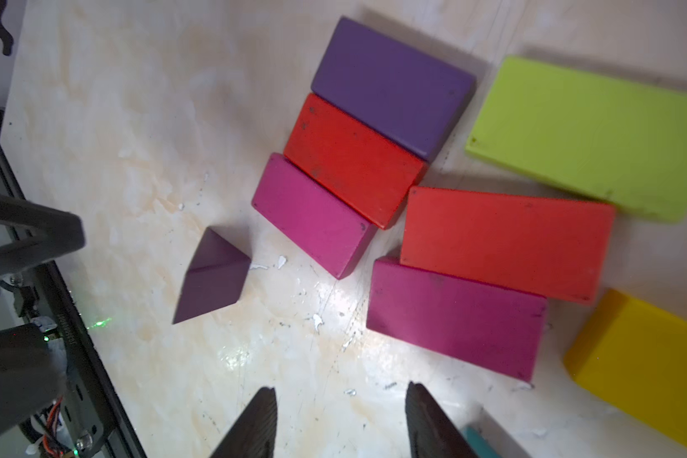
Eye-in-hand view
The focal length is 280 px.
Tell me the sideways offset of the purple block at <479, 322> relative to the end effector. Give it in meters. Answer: right 0.051
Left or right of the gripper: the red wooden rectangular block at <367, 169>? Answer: right
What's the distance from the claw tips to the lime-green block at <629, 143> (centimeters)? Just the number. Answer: 11.7
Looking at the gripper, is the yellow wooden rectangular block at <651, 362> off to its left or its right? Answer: right
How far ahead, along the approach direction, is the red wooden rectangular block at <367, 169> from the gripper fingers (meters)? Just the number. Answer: 0.056
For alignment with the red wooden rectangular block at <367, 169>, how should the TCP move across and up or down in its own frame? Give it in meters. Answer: right 0.011, up 0.060
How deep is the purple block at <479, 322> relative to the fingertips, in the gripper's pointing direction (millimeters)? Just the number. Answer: 18
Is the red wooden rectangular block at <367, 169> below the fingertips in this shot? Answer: no
